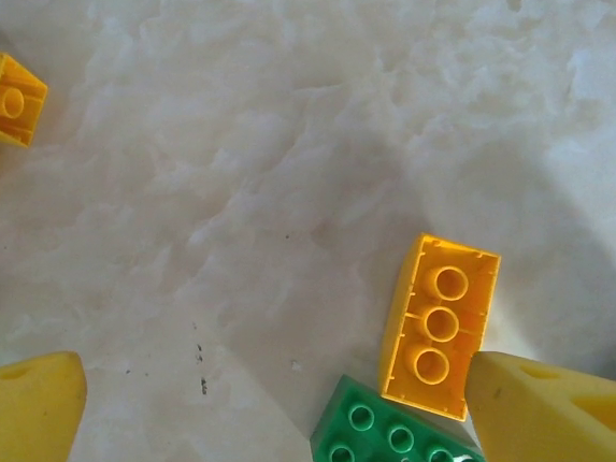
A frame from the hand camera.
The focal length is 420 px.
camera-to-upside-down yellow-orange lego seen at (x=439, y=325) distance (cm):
16.4
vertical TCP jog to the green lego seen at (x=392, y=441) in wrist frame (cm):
down: 7.0
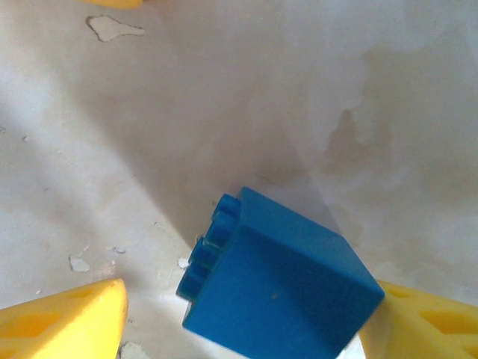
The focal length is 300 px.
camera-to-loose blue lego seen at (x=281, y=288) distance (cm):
6.8
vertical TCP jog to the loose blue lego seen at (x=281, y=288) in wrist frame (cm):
up: 2.1
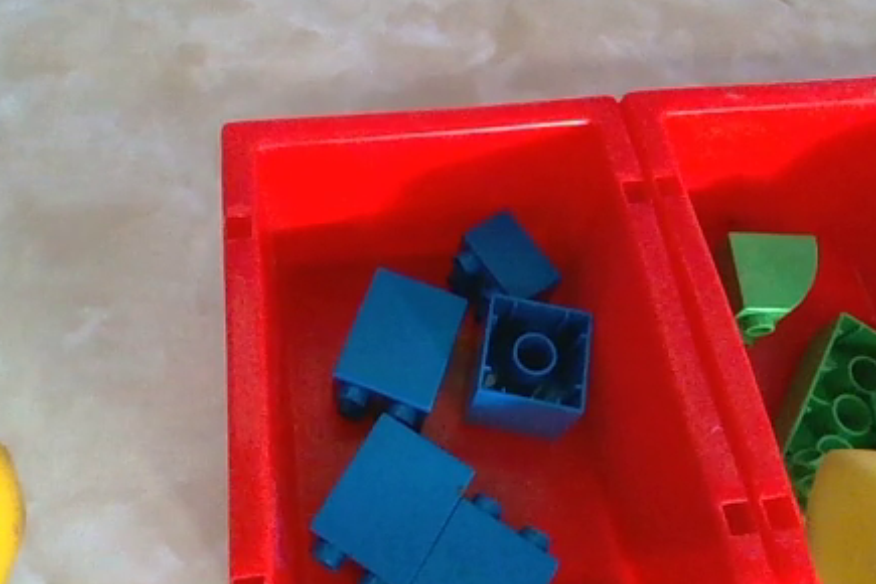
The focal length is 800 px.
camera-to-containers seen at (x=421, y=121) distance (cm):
23.4
